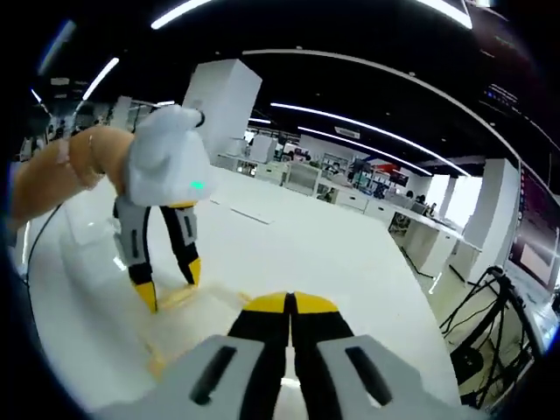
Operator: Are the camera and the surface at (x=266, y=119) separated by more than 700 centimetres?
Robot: No.
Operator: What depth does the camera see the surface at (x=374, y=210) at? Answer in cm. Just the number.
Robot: 220.6
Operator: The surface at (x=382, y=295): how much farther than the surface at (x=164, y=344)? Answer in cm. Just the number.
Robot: 19.5
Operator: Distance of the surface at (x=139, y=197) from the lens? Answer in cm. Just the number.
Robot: 10.1
